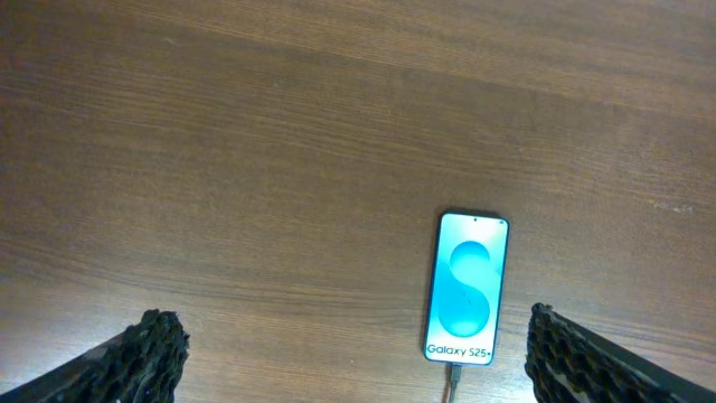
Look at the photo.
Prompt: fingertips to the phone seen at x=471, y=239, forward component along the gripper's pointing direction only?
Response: 25.5 centimetres

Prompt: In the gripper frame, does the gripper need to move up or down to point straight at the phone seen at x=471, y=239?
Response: down

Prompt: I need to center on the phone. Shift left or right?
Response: right

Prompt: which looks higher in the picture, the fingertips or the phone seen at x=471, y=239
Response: the phone seen at x=471, y=239

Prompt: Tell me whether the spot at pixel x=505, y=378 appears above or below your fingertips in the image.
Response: below

